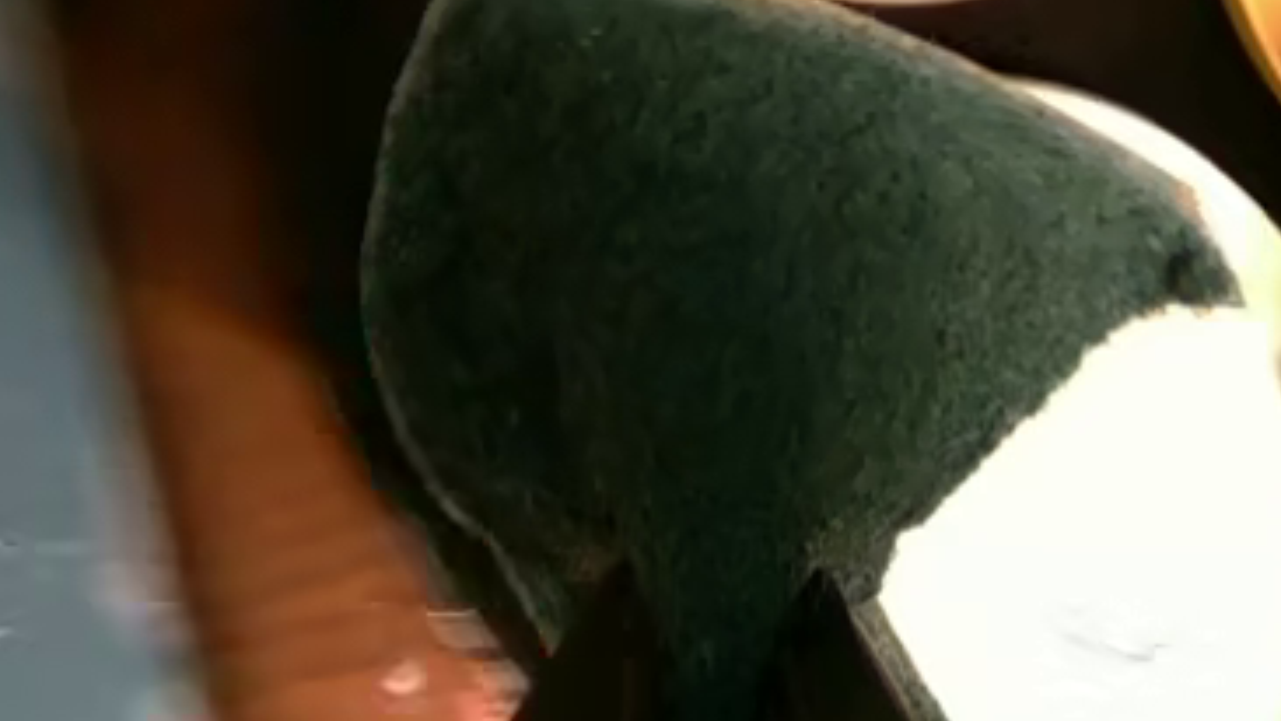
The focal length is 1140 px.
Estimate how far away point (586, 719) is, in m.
0.07
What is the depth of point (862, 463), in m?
0.09
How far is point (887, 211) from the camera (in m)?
0.09
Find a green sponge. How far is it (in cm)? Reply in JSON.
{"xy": [757, 257], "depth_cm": 8.5}
